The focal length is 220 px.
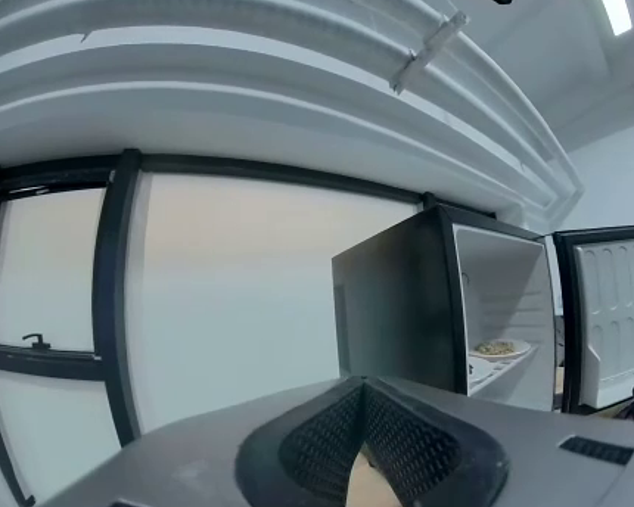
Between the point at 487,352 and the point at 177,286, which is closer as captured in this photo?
the point at 487,352

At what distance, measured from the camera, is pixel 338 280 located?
19.89 inches

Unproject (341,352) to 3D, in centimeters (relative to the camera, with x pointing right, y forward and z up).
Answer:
(5.2, 48.6, -23.1)

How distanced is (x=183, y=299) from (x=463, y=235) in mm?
975

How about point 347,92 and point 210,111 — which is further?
point 347,92

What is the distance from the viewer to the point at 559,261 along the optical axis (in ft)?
1.056

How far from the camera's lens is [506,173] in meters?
1.332

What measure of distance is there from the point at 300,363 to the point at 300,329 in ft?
0.496

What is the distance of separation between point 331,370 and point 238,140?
109.5cm

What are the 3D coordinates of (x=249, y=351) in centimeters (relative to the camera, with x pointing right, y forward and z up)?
(-28.8, 87.9, -40.1)

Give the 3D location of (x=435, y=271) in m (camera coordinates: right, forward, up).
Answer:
(0.139, 0.237, -0.021)

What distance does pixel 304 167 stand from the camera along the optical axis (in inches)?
44.05

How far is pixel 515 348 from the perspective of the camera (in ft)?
1.110

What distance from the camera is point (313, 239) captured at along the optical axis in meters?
1.095

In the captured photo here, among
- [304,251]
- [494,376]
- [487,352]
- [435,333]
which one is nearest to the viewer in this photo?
[435,333]

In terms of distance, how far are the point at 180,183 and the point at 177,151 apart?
145 mm

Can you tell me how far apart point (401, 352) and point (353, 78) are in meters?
1.049

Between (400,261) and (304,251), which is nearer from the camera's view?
(400,261)

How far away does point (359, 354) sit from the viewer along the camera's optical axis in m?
0.404

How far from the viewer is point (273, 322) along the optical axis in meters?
0.938

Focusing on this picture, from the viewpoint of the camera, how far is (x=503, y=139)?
1016 mm

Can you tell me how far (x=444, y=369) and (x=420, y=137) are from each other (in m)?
1.261

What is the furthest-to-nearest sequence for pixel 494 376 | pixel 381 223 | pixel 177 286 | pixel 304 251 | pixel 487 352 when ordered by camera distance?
1. pixel 381 223
2. pixel 304 251
3. pixel 177 286
4. pixel 487 352
5. pixel 494 376
